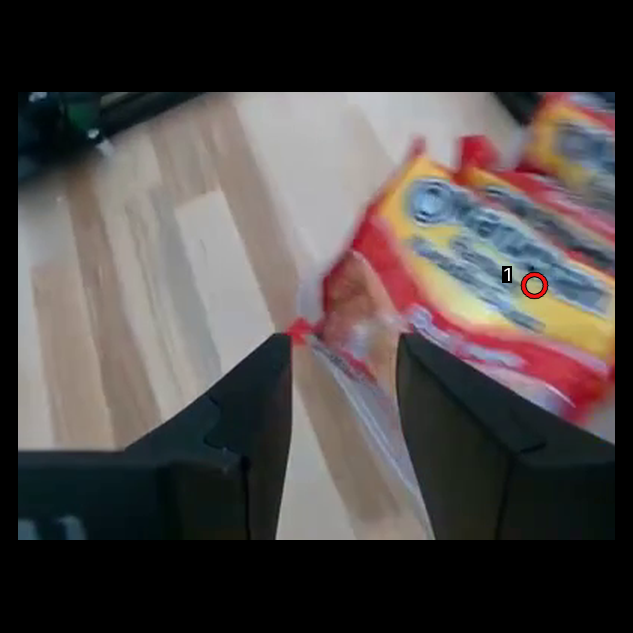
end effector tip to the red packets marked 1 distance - 0.130 m.
